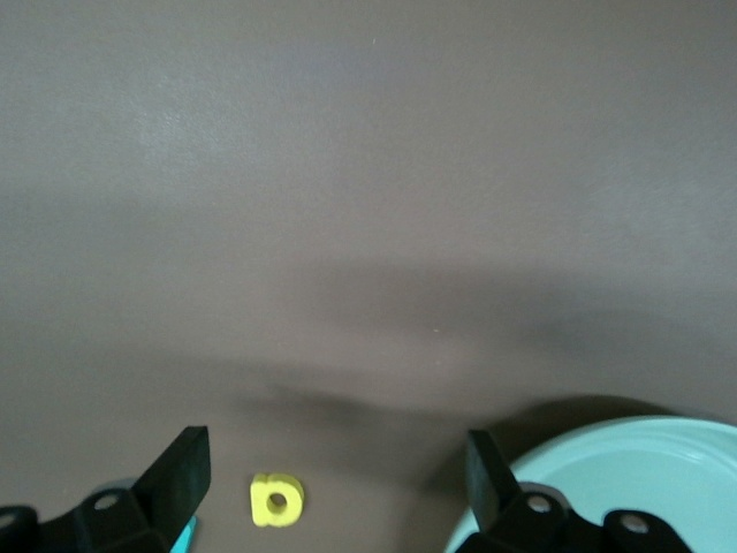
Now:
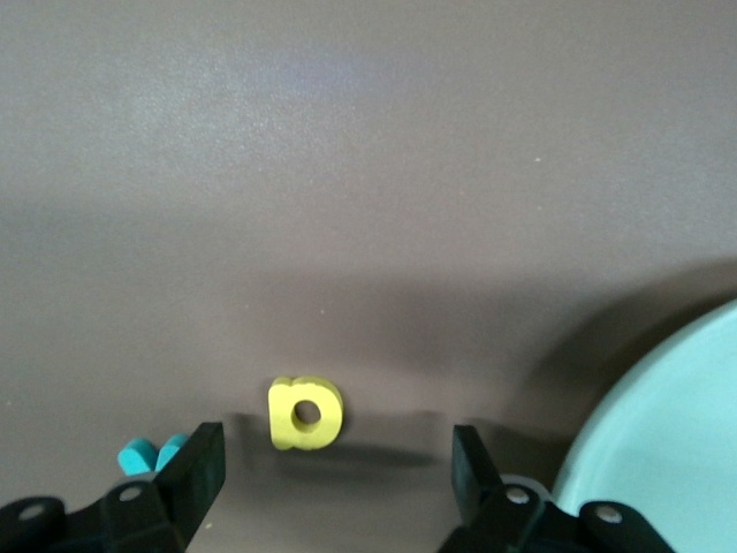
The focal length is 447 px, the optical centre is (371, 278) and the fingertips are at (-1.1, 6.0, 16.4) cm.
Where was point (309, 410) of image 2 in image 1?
[280, 498]
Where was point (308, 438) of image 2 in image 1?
[278, 518]
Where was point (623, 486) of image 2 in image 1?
out of view
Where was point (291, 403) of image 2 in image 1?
[267, 495]
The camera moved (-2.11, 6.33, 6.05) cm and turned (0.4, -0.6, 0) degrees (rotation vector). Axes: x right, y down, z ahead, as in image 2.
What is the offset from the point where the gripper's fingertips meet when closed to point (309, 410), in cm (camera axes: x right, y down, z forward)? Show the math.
Same point in image 1: (280, 498)
Lens distortion: small
Without the rotation = (280, 498) rotated by (-0.4, 0.6, 0) degrees = (285, 501)
Parallax in y = 501 - 410 = 91 px
Pixels from centre = 501 - 278 = 223 px
Depth = (focal length · move down - pixels from centre · move ahead) / parallax = (447 · 6.33 - 223 · 6.05) / 91 = (2829.51 - 1349.15) / 91 = 1480.36 / 91 = 16.3 cm
Right of the camera = (x - centre x) · depth / focal length = (309 - 371) · 16.3 / 447 = -2.3 cm
Down from the camera = (y - centre y) · depth / focal length = (410 - 278) · 16.3 / 447 = 4.8 cm
From the fingertips = (right, down, depth) - fingertips = (-2.3, 4.8, 16.3) - (-1.1, 6.0, 16.4) = (-1.2, -1.2, -0.1) cm
Between the fingers? maybe
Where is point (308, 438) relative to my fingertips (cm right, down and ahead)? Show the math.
Same point in image 1: (278, 518)
Lens distortion: small
Without the rotation = (278, 518) rotated by (-0.4, 0.6, 0) degrees = (283, 522)
Parallax in y = 522 - 438 = 84 px
Pixels from centre = 522 - 278 = 244 px
Depth = (focal length · move down - pixels from centre · move ahead) / parallax = (447 · 6.33 - 244 · 6.05) / 84 = (2829.51 - 1476.2) / 84 = 1353.31 / 84 = 16.1 cm
Right of the camera = (x - centre x) · depth / focal length = (308 - 371) · 16.1 / 447 = -2.3 cm
Down from the camera = (y - centre y) · depth / focal length = (438 - 278) · 16.1 / 447 = 5.8 cm
From the fingertips = (right, down, depth) - fingertips = (-2.3, 5.8, 16.1) - (-1.1, 6.0, 16.4) = (-1.2, -0.2, -0.3) cm
Between the fingers? yes
